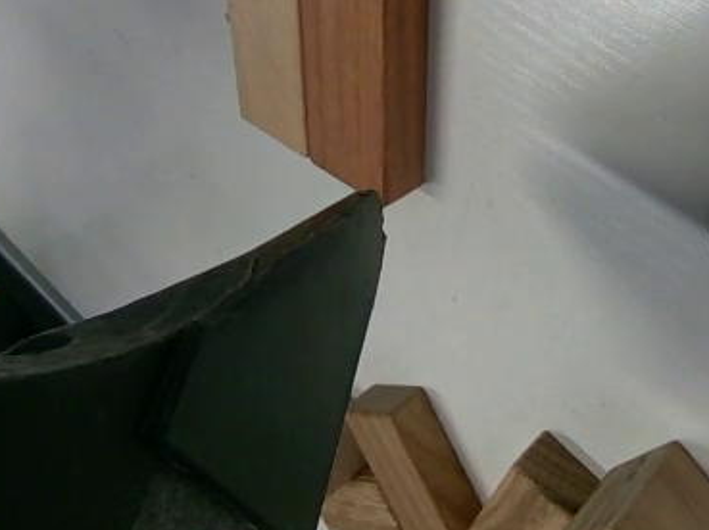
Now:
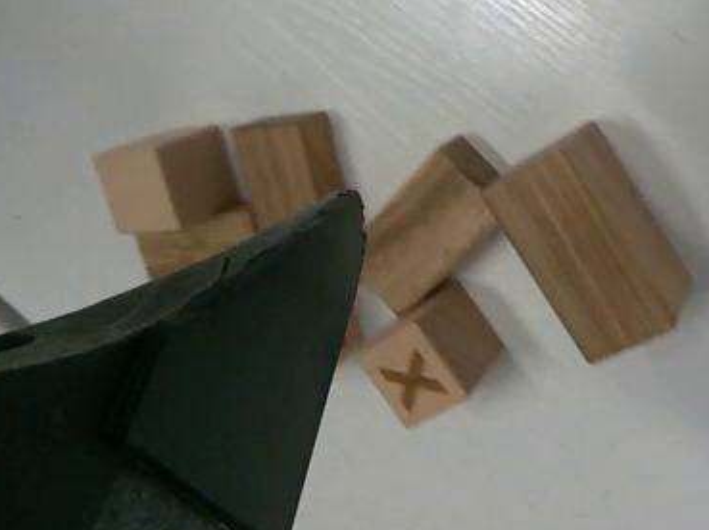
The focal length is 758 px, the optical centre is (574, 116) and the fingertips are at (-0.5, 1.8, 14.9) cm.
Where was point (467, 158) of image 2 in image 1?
[554, 469]
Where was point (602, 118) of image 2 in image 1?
[688, 438]
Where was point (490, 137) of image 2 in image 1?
[578, 439]
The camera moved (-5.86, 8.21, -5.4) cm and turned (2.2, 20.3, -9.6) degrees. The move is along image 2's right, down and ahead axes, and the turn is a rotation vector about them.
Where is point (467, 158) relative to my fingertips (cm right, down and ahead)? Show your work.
In image 1: (554, 469)
Lens distortion: small
With the camera's turn undone = (554, 469) rotated by (-2.2, -20.3, 9.6) degrees = (197, 507)
Parallax in y = 507 − 158 = 349 px
Pixels from centre = 507 − 116 = 391 px
Depth = (focal length × move down − pixels from centre × move ahead) ÷ parallax = (758 × 8.21 − 391 × (-5.4)) ÷ 349 = (6223.18 − (-2111.4)) ÷ 349 = 8334.58 ÷ 349 = 23.9 cm
Right of the camera = (x − centre x) × depth ÷ focal length = (467 − 574) × 23.9 ÷ 758 = -3.4 cm
Down from the camera = (y − centre y) × depth ÷ focal length = (158 − 116) × 23.9 ÷ 758 = 1.3 cm
Offset = (right, down, depth) − fingertips = (-3.4, 1.3, 23.9) − (-0.5, 1.8, 14.9) = (-2.9, -0.5, 9.0) cm
If I closed now, would that point be between the fingertips? no
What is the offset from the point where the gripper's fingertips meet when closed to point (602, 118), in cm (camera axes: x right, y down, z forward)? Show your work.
In image 1: (688, 438)
Lens distortion: small
With the camera's turn undone = (688, 438) rotated by (-2.2, -20.3, 9.6) degrees = (356, 473)
Parallax in y = 473 − 118 = 355 px
Pixels from centre = 473 − 116 = 357 px
Depth = (focal length × move down − pixels from centre × move ahead) ÷ parallax = (758 × 8.21 − 357 × (-5.4)) ÷ 355 = (6223.18 − (-1927.8)) ÷ 355 = 8150.98 ÷ 355 = 23.0 cm
Right of the camera = (x − centre x) × depth ÷ focal length = (602 − 574) × 23.0 ÷ 758 = 0.8 cm
Down from the camera = (y − centre y) × depth ÷ focal length = (118 − 116) × 23.0 ÷ 758 = 0.1 cm
Offset = (right, down, depth) − fingertips = (0.8, 0.1, 23.0) − (-0.5, 1.8, 14.9) = (1.3, -1.7, 8.1) cm
If I closed now, would that point be between the fingertips? no
